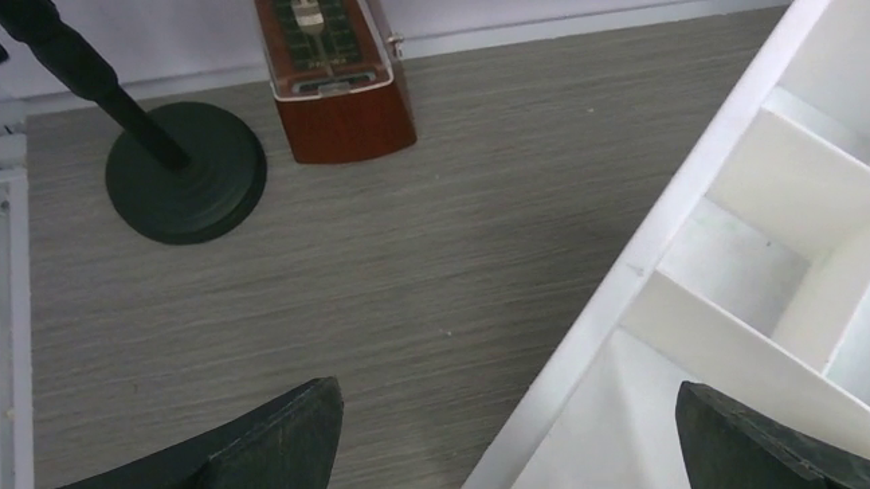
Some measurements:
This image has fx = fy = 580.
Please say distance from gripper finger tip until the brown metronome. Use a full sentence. Distance from the claw tips to the brown metronome is estimated at 30.2 cm.
